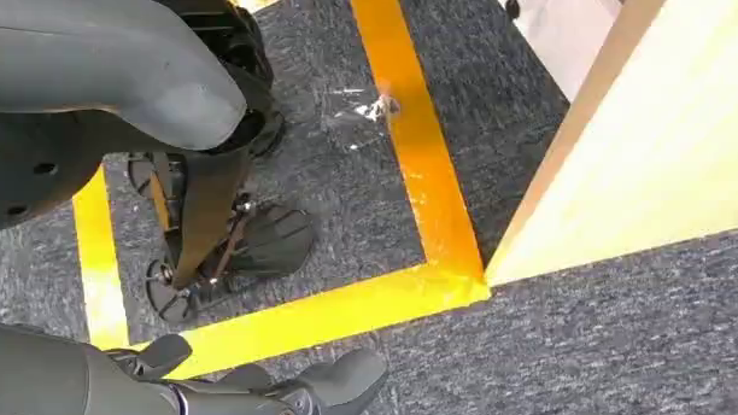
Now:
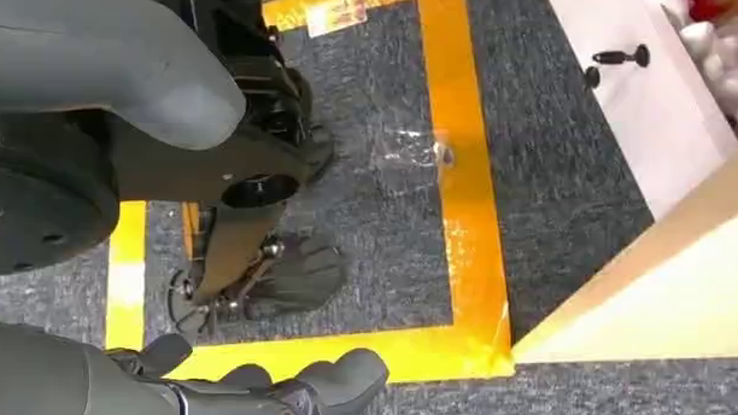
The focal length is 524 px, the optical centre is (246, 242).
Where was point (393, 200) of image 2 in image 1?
[350, 156]
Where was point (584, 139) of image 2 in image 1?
[515, 69]
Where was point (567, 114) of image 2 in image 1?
[495, 48]
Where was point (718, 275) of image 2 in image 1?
[655, 99]
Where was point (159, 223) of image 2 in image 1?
[125, 220]
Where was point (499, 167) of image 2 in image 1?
[443, 107]
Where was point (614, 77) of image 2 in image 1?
[532, 4]
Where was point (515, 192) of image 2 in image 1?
[461, 128]
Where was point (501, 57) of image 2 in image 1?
[426, 7]
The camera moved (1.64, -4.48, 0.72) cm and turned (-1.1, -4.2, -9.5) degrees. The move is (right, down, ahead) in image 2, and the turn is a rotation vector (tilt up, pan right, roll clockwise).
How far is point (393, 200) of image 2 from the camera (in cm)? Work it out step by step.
In image 1: (350, 156)
Lens distortion: small
Without the rotation = (350, 156) rotated by (1.1, 4.2, 9.5) degrees = (405, 166)
Shift in y = 166 - 200 = -34 px
Pixels from centre = 166 - 242 = -76 px
Depth = (focal length * move down - pixels from centre * move ahead) / shift = (524 * (-4.48) - (-76) * 0.72) / (-34) = (-2347.52 - (-54.72)) / (-34) = -2292.8 / (-34) = 67.4 cm
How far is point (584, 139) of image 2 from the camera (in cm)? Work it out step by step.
In image 1: (515, 69)
Lens distortion: small
Without the rotation = (515, 69) rotated by (1.1, 4.2, 9.5) degrees = (595, 102)
Shift in y = 102 - 139 = -37 px
Pixels from centre = 102 - 242 = -140 px
Depth = (focal length * move down - pixels from centre * move ahead) / shift = (524 * (-4.48) - (-140) * 0.72) / (-37) = (-2347.52 - (-100.8)) / (-37) = -2246.72 / (-37) = 60.7 cm
